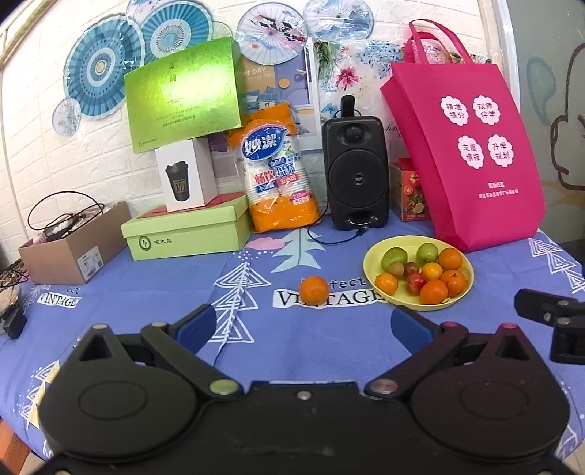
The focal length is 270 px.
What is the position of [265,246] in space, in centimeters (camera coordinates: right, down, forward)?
(-7.4, 1.1, 55.2)

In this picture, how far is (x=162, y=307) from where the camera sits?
0.400 m

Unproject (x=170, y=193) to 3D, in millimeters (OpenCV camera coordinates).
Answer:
(-290, -104, 546)

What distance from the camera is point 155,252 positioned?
0.548 m

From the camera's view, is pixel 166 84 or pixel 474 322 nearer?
pixel 474 322

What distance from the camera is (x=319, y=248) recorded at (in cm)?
52.0

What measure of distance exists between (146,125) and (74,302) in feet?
1.387

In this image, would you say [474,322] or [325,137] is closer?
[474,322]

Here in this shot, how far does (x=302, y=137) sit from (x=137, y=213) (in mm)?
507

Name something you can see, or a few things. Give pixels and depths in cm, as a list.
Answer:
- cardboard box [73,249]: 45.1 cm
- cup pack [274,175]: 56.8 cm
- yellow plate [373,264]: 43.9 cm
- black speaker [357,171]: 51.6 cm
- pink tote bag [464,153]: 44.7 cm

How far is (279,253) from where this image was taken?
0.524m

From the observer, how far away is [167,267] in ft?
1.686

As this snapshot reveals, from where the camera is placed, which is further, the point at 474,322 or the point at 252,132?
the point at 252,132

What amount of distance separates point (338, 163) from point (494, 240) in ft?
1.137

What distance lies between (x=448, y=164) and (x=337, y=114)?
281 millimetres

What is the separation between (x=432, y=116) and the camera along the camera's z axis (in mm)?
453

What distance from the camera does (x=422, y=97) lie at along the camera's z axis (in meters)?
0.458

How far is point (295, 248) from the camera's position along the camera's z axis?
0.530m
